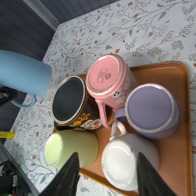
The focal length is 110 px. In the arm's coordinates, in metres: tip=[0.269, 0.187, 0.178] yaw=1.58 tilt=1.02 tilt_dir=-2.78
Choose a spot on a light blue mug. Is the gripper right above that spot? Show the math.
Light blue mug: at (19, 72)
Going straight down, the gripper lands at: (130, 156)
Error right in the picture ≈ -0.202 m
Error up in the picture ≈ 0.150 m
Picture right, in the arm's axes = (cos(yaw), sin(yaw)) = (cos(1.58), sin(1.58)) = (-0.009, 1.000)
Picture up, in the arm's axes = (-sin(yaw), cos(yaw)) = (-1.000, -0.009)
Move = error right × picture right + error up × picture up = -0.202 × (-0.009, 1.000) + 0.150 × (-1.000, -0.009) = (-0.148, -0.203) m
Goal = tip + move = (0.269, 0.187) + (-0.148, -0.203) = (0.121, -0.016) m
Distance to move = √((-0.148)² + (-0.203)²) = 0.251 m
Lined up (within 0.02 m)? 0.251 ≥ 0.02, so no
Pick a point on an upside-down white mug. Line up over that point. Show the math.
Upside-down white mug: at (119, 162)
Going straight down, the gripper lands at: (130, 156)
Error right in the picture ≈ -0.016 m
Error up in the picture ≈ -0.007 m
Picture right, in the arm's axes = (cos(yaw), sin(yaw)) = (cos(1.58), sin(1.58)) = (-0.009, 1.000)
Picture up, in the arm's axes = (-sin(yaw), cos(yaw)) = (-1.000, -0.009)
Move = error right × picture right + error up × picture up = -0.016 × (-0.009, 1.000) + (-0.007) × (-1.000, -0.009) = (0.007, -0.016) m
Goal = tip + move = (0.269, 0.187) + (0.007, -0.016) = (0.276, 0.171) m
Distance to move = √(0.007² + (-0.016)²) = 0.017 m
Lined up before moving (within 0.02 m)? 0.017 < 0.02, so yes
